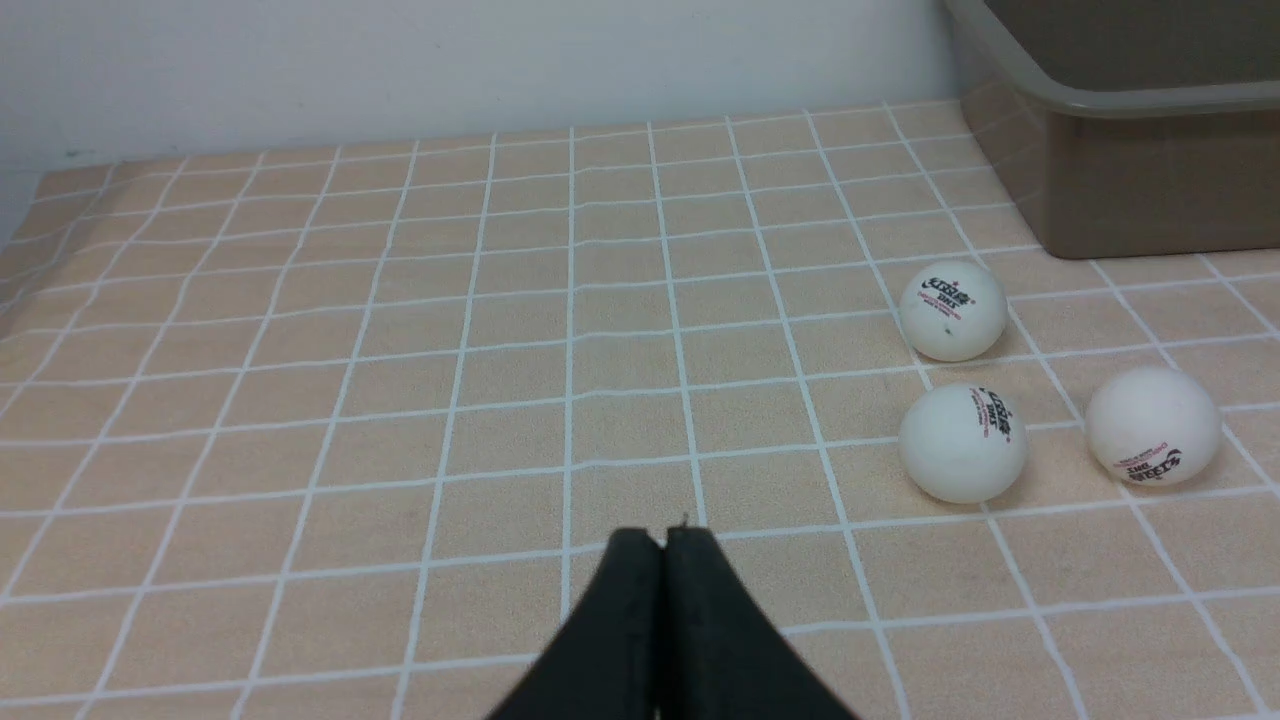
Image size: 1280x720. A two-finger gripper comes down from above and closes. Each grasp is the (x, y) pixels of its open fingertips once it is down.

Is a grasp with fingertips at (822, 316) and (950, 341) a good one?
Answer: No

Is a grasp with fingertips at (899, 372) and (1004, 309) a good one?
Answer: Yes

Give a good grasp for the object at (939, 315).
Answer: [[870, 325], [1028, 349]]

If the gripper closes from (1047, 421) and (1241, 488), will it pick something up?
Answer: Yes

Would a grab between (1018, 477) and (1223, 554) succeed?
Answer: No

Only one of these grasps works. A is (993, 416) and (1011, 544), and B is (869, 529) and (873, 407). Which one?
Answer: A

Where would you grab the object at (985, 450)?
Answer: [[879, 402], [1039, 555]]

